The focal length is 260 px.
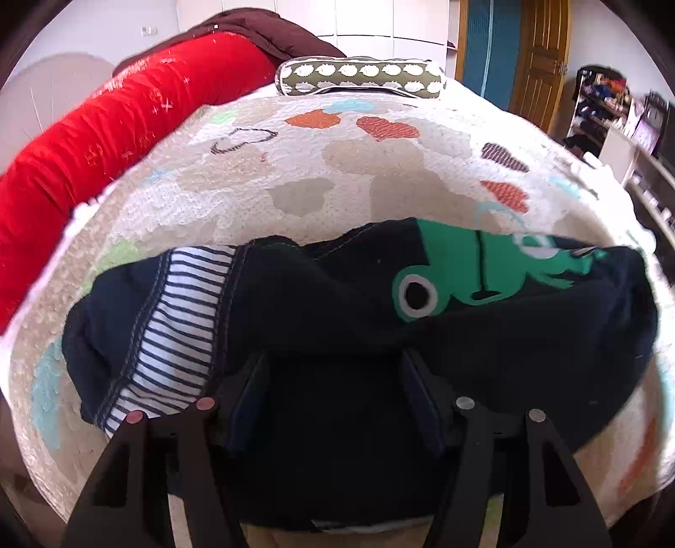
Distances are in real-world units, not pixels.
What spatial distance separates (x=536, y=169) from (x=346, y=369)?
1.224 feet

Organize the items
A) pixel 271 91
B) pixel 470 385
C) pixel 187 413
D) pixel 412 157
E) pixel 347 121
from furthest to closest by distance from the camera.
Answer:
pixel 271 91 > pixel 347 121 > pixel 412 157 > pixel 470 385 > pixel 187 413

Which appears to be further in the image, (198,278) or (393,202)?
(393,202)

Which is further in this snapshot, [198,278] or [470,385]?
[198,278]

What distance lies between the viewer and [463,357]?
0.355 feet

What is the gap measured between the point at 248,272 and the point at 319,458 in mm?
95

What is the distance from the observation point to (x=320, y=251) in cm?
14.7

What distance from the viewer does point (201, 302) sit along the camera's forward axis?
12.0 cm

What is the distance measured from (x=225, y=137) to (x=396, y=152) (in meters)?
0.271

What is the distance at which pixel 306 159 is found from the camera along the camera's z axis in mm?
256

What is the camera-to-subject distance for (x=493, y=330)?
0.113 m

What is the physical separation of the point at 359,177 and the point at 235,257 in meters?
0.146

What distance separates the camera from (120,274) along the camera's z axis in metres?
0.117

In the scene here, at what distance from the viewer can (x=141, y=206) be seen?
0.225 metres

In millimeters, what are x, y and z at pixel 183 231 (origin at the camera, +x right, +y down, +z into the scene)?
(-132, -45, 194)

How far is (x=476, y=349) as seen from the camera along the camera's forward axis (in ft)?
0.359

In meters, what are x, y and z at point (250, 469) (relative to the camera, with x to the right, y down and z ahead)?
(-0.034, 0.074, 0.079)

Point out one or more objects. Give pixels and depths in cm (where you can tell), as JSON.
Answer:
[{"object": "brown garment", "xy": [262, 30]}, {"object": "dotted green pillow", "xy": [359, 76], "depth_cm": 45.1}, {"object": "heart-patterned quilt", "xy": [337, 168], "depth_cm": 23.9}, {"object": "long red bolster", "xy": [105, 135]}]
